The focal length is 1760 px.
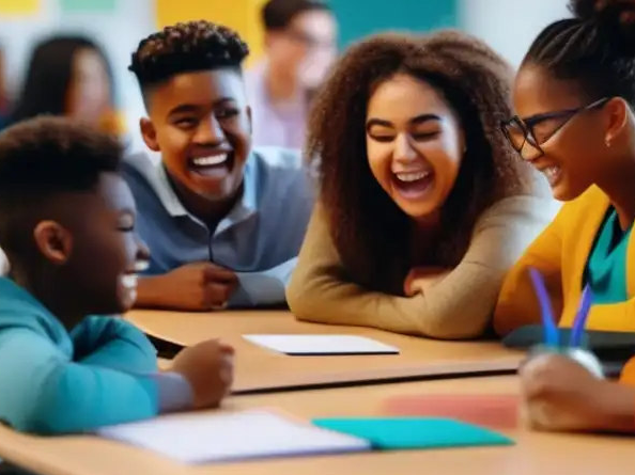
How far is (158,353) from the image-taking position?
10.1 feet

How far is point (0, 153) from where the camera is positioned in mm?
2328

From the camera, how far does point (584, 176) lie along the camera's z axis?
2.77 m

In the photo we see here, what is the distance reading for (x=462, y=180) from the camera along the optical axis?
10.5 feet

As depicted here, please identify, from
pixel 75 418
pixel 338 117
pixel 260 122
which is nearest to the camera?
pixel 75 418

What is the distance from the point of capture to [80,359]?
7.85ft

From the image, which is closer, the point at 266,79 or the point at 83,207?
the point at 83,207

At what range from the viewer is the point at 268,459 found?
6.42 feet

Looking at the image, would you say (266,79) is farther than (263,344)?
Yes

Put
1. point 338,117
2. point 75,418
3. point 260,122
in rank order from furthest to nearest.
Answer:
point 260,122, point 338,117, point 75,418

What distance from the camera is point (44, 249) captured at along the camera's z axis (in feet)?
7.46

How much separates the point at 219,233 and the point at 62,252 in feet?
4.74

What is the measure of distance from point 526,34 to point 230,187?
6.29m

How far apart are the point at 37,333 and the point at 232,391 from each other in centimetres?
33

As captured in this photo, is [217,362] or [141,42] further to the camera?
[141,42]

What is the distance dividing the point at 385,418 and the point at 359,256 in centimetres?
113

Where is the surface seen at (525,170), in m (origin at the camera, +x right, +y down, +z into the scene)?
(0.38, -0.12, 3.18)

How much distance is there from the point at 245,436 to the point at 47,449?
233 millimetres

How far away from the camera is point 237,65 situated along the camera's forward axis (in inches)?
139

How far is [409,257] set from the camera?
3349 mm

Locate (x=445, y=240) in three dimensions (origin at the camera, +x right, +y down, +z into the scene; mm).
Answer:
(237, 6, 3255)

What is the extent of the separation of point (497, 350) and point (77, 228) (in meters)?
0.91

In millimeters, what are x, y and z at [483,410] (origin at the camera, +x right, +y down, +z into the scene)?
(218, 227, 2298)
